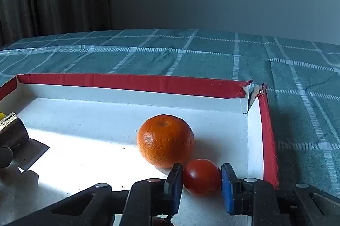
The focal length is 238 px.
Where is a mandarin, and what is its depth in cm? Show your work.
Pixel: (164, 140)
Endpoints: (140, 153), (192, 130)
Size in the image = √((192 − 140)² + (153 − 130)²) = 57 px
True size ≈ 4.3 cm
Distance = focal length × true size ÷ size in the image = 238 × 4.3 ÷ 57 = 18.0 cm
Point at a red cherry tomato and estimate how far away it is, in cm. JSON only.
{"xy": [202, 176], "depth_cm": 13.2}
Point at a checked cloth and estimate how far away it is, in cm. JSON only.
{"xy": [331, 107], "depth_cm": 26.2}
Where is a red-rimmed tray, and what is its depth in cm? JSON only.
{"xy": [140, 83], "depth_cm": 24.4}
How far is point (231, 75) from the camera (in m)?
0.325
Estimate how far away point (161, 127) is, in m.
0.175
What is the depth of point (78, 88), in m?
0.255
